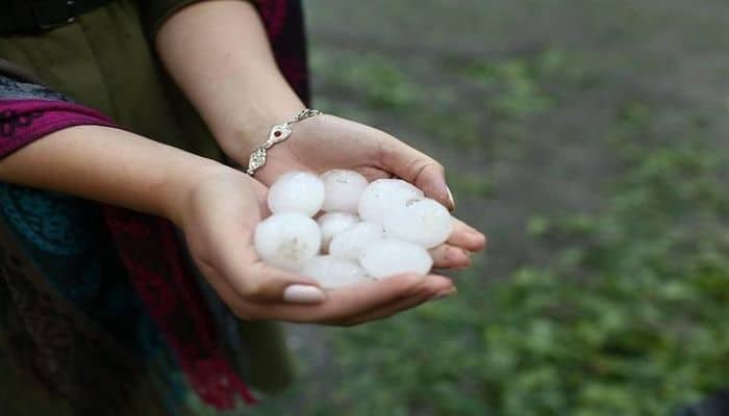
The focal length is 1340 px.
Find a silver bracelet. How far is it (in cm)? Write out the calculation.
Location: (276, 138)
Edge pixels: (246, 169), (310, 108)
Span in pixels = √((310 - 246)² + (169 - 108)²) = 88 px
True span ≈ 5.4 cm
Distance from the camera = focal length × true span / span in pixels = 1340 × 5.4 / 88 = 82.2 cm
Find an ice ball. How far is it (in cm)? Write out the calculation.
Location: (395, 258)
Edge pixels: (359, 258), (432, 259)
Span in pixels = √((432 - 359)² + (259 - 258)²) = 73 px
True span ≈ 4.1 cm
Distance from the camera = focal length × true span / span in pixels = 1340 × 4.1 / 73 = 75.3 cm
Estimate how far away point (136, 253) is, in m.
0.815
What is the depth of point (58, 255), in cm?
79.8
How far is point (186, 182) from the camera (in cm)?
74.2
